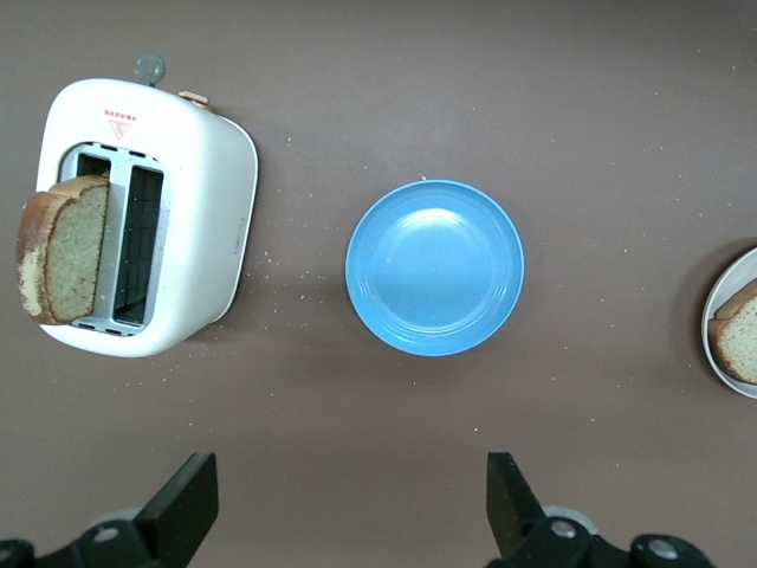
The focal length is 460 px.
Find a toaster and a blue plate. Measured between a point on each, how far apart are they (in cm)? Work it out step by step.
Toaster: at (180, 162), depth ≈ 35.3 cm
Blue plate: at (434, 253), depth ≈ 52.4 cm
Difference across the image ≈ 22.3 cm
Depth difference = 52.4 − 35.3 = 17.1 cm
Total distance = √(difference across the image² + depth difference²) = √(22.3² + 17.1²) = 28.1 cm
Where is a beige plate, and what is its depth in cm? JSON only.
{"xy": [724, 286], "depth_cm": 53.5}
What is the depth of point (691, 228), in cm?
53.3
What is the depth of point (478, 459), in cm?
58.1
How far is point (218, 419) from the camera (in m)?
0.564
